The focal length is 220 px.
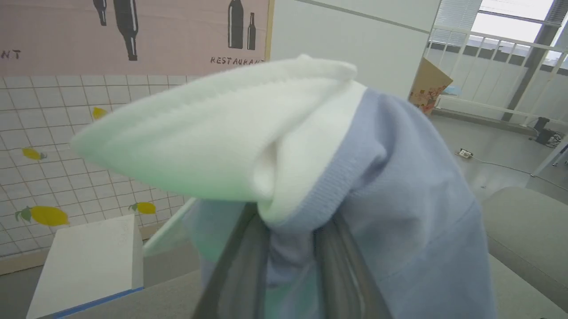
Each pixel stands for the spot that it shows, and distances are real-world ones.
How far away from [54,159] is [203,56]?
484mm

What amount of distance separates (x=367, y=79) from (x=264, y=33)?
0.786m

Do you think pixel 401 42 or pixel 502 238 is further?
pixel 401 42

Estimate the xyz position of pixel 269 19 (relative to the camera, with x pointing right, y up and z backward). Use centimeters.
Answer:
(-4.4, 40.9, -66.3)

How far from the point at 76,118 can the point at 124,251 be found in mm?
388

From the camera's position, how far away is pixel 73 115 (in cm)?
52.5

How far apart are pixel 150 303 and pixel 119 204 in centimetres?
49.3

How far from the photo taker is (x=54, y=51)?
0.452 m

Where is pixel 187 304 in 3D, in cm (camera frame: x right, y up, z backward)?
(-15.2, -24.2, -32.9)

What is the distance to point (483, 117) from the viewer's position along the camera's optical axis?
278.8 cm

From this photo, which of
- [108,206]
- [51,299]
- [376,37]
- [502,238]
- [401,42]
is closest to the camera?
[51,299]

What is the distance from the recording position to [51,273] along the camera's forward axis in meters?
0.521

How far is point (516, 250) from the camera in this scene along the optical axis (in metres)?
0.541

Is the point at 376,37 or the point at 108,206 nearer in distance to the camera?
the point at 108,206

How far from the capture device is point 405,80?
1.434m

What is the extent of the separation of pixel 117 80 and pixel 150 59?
9.9cm

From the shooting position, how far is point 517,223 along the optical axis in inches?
24.58

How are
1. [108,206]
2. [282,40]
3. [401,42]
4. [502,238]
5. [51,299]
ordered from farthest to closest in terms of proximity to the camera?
[401,42], [282,40], [108,206], [502,238], [51,299]

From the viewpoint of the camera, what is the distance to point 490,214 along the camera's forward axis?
663mm

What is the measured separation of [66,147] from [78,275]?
337 mm

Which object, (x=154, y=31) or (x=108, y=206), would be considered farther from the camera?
(x=108, y=206)

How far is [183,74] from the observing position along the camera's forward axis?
61.0 centimetres

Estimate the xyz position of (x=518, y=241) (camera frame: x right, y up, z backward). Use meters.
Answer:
(0.656, -0.255, -0.559)
